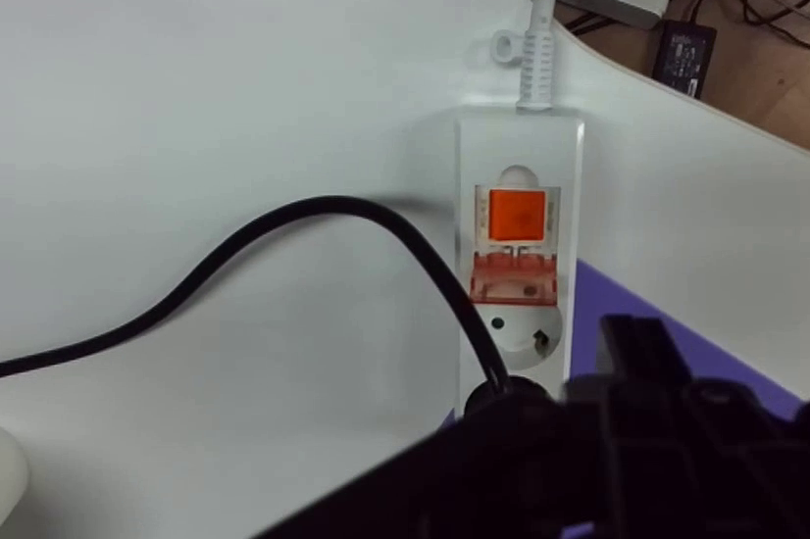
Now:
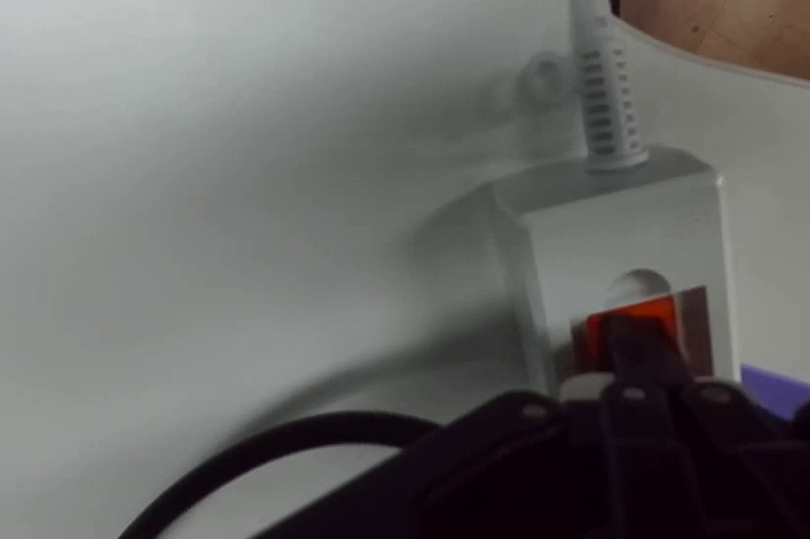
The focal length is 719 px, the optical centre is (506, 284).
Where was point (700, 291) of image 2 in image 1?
[557, 190]
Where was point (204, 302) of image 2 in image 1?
[277, 135]
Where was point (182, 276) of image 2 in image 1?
[269, 116]
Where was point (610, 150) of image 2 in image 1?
[529, 95]
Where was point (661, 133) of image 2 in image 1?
[578, 101]
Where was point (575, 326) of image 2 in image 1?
[478, 192]
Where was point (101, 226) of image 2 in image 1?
[232, 74]
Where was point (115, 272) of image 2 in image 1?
[232, 103]
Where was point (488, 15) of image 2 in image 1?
[481, 1]
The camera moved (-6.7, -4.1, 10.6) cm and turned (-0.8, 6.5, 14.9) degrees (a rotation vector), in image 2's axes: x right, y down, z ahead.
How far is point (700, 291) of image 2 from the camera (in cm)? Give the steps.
In image 1: (557, 190)
Lens distortion: small
Corrected for the turn = (557, 190) rotated by (0.8, -6.5, -14.9) degrees = (449, 180)
Disparity in x = 449 - 700 = -251 px
Pixels from centre = 449 - 506 = -57 px
Depth = (focal length × move right - pixels from centre × move ahead) / disparity = (719 × (-6.7) - (-57) × 10.6) / (-251) = (-4817.3 - (-604.2)) / (-251) = -4213.1 / (-251) = 16.8 cm
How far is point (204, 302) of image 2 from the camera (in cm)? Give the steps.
In image 1: (277, 135)
Lens distortion: small
Corrected for the turn = (277, 135) rotated by (0.8, -6.5, -14.9) degrees = (149, 195)
Disparity in y = 195 - 302 = -107 px
Pixels from centre = 195 - 284 = -89 px
Depth = (focal length × move down - pixels from centre × move ahead) / disparity = (719 × (-4.1) - (-89) × 10.6) / (-107) = (-2947.9 - (-943.4)) / (-107) = -2004.5 / (-107) = 18.7 cm
